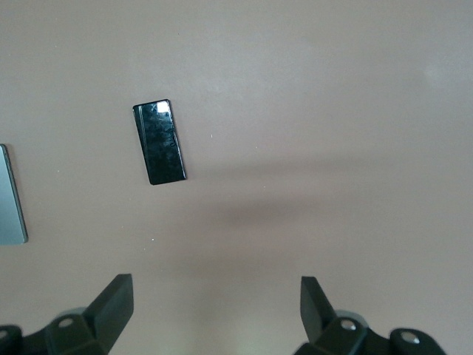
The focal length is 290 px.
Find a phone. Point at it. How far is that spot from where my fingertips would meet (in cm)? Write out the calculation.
Where the fingertips would meet: pixel (219, 282), depth ≈ 16.4 cm
Phone: pixel (153, 116), depth ≈ 54.7 cm
Forward = object depth − fingertip depth = 54.7 − 16.4 = 38.3 cm
Right of the fingertips ≈ -15.2 cm
Down from the fingertips ≈ -17.9 cm
Straight-line distance = √(forward² + right² + down²) = √(38.3² + (-15.2)² + (-17.9)²) = 44.9 cm
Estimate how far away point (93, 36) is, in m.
0.523
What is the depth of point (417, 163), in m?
0.562
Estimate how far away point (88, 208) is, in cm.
59.1
